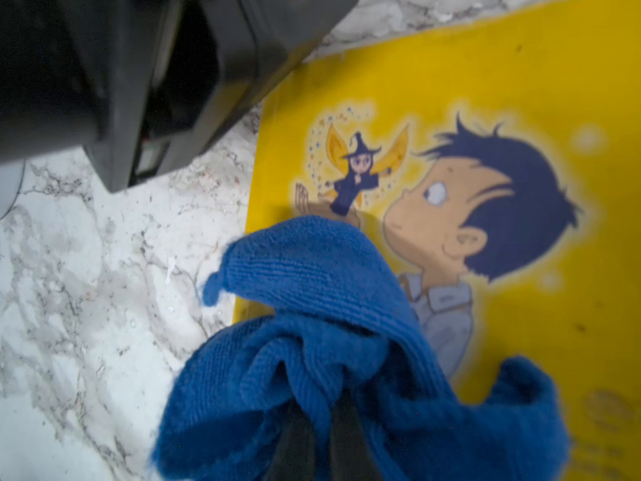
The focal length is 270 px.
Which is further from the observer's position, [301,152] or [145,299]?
[145,299]

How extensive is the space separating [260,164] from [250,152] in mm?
10

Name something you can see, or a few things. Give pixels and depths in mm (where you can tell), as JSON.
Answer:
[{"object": "glossy yellow paperback book", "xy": [614, 208], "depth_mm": 77}, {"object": "bunched royal-blue microfibre cloth", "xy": [323, 300]}]

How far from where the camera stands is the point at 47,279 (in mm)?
192

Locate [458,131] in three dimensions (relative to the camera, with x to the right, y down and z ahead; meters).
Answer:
(0.047, -0.035, 0.093)

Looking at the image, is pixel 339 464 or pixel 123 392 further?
pixel 123 392

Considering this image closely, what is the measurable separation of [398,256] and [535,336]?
0.04 metres

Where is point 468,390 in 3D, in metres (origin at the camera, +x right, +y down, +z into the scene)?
(0.047, 0.045, 0.088)

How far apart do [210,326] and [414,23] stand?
0.15 m

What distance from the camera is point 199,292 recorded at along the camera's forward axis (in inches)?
5.48

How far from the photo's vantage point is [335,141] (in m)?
0.11

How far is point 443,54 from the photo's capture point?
0.10 metres

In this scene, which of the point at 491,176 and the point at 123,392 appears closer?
the point at 491,176

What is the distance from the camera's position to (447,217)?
0.09 m

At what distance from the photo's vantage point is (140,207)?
159 millimetres

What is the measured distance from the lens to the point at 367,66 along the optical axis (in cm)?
10.7

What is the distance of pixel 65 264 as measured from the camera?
186mm
